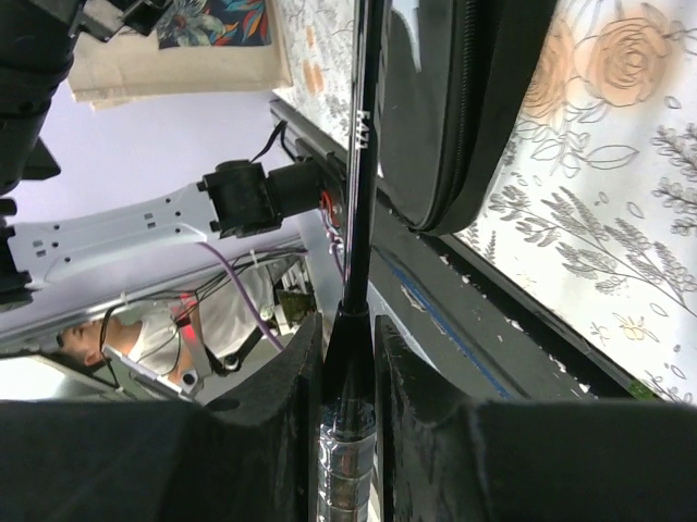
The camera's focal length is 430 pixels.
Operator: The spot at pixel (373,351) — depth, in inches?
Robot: 4.8
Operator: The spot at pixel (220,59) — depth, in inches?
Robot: 20.4
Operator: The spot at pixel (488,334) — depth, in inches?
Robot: 10.8
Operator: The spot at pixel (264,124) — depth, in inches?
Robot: 31.1
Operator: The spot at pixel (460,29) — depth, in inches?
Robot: 6.9
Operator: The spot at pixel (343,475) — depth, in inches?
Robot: 4.9
